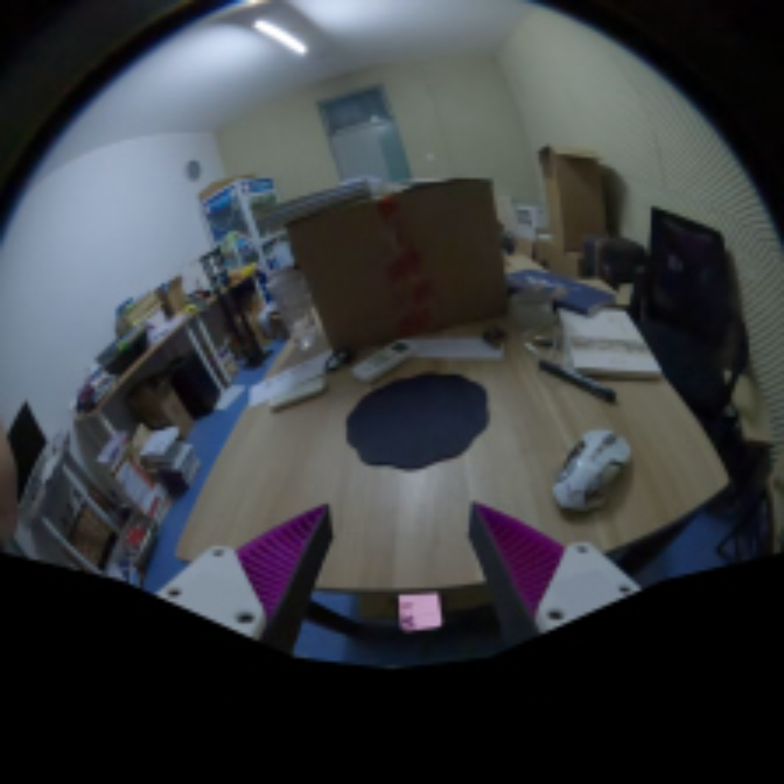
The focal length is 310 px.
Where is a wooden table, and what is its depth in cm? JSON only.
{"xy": [334, 484], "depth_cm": 38.6}
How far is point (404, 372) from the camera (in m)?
0.56
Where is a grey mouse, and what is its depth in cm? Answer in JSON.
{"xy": [596, 467], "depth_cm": 25.8}
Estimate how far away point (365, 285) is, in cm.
59.0
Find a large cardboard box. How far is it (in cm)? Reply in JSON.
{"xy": [407, 267], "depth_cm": 57.3}
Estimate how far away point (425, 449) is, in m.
0.40
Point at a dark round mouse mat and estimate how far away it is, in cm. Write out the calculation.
Location: (418, 421)
Endpoints: (347, 439), (486, 405)
Size in the image = sqrt((486 - 347)**2 + (439 - 405)**2) = 143 px
Real size ~ 21.1 cm
Depth = focal length * real size / size in the image = 310 * 21.1 / 143 = 45.7 cm
